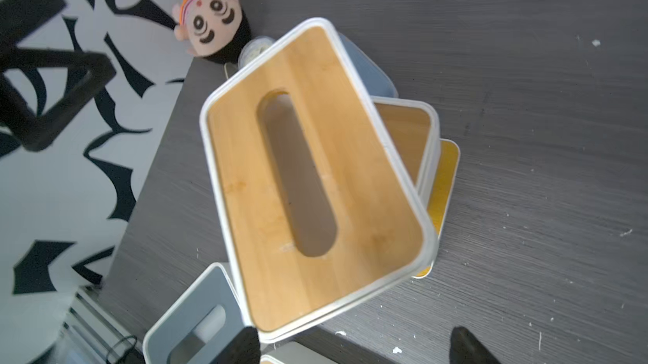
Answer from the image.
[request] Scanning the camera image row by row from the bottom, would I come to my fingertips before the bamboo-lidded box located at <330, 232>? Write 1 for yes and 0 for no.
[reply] 1
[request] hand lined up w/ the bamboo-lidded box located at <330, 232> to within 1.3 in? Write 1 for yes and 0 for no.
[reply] 1
